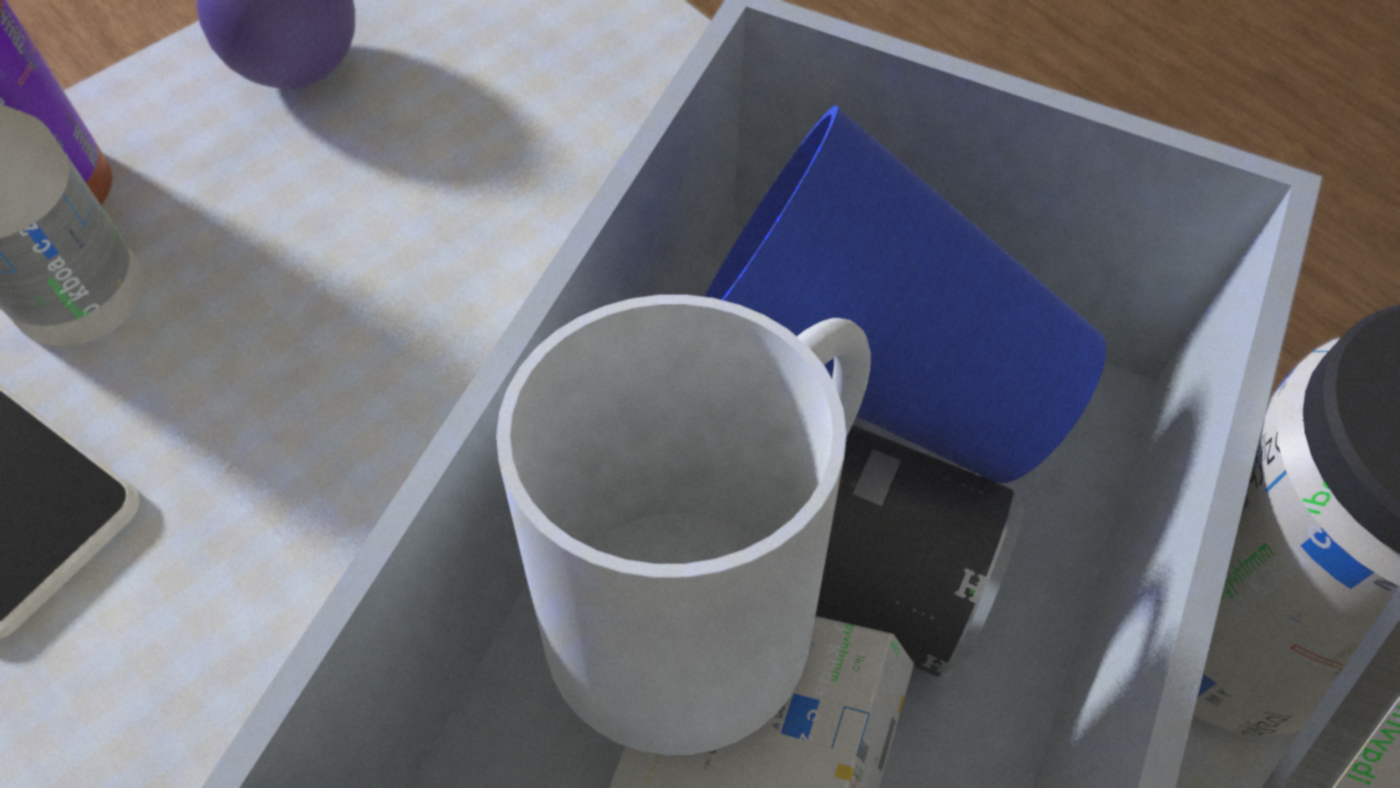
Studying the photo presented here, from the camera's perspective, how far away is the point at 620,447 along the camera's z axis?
0.319 metres

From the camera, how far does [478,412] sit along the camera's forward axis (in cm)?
30.6

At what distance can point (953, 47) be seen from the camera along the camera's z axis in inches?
74.21

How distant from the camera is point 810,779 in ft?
1.018

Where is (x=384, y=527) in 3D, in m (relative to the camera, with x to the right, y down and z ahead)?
(-0.080, 0.034, 0.288)

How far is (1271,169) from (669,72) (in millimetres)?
279

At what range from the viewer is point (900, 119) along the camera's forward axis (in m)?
0.399

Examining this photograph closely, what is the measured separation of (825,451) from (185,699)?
0.252 metres

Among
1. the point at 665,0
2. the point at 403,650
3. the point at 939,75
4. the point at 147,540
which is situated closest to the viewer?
the point at 403,650

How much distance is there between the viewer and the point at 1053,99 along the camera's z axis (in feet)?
1.207

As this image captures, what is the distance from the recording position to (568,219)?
1.616ft

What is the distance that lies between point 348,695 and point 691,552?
0.349 ft

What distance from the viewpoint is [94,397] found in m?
0.444

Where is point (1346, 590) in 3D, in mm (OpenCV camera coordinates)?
(164, 50, 288)

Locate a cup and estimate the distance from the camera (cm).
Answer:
(917, 304), 32.5 cm

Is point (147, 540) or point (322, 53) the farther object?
point (322, 53)

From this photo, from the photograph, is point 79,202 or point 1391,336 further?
point 79,202

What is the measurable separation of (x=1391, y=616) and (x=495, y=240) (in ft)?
1.173
